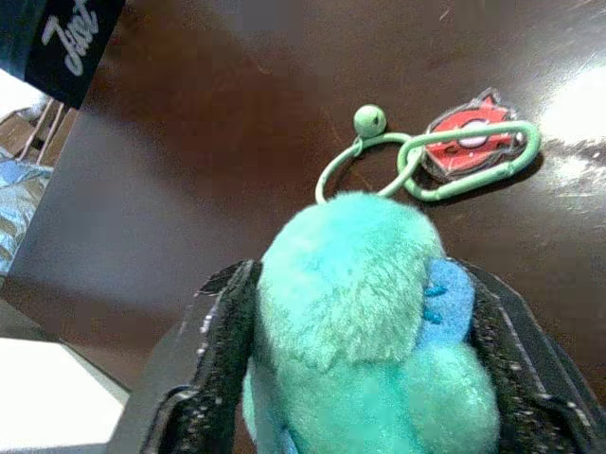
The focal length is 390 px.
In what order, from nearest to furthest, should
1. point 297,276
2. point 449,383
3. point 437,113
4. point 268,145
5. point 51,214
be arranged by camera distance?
point 449,383 < point 297,276 < point 437,113 < point 268,145 < point 51,214

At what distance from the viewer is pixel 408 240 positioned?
0.306 feet

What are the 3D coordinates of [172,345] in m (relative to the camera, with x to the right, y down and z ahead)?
(-0.027, 0.024, 0.078)

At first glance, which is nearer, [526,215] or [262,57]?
[526,215]

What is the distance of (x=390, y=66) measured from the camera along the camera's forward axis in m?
0.159

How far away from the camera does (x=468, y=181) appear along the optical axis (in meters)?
0.121

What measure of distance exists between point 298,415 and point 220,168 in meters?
0.159

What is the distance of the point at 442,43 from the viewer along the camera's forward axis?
0.147 meters

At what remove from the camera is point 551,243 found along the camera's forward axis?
0.102m

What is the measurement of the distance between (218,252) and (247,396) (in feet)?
0.325

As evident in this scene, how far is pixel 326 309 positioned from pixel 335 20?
0.536ft

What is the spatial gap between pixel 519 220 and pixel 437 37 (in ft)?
0.270

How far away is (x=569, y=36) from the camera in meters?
0.118

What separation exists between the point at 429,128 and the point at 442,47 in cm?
3.5

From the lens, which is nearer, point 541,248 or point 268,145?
point 541,248

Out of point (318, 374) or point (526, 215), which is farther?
point (526, 215)

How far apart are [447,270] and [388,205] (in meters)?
0.022

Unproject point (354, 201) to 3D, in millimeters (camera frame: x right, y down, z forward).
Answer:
(13, -6, 103)

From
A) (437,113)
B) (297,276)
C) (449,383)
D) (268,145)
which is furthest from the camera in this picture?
(268,145)

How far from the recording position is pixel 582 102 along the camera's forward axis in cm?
10.9

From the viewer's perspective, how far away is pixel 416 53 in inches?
6.04

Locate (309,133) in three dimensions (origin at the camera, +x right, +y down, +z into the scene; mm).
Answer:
(2, -42, 178)

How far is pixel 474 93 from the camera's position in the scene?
0.429ft
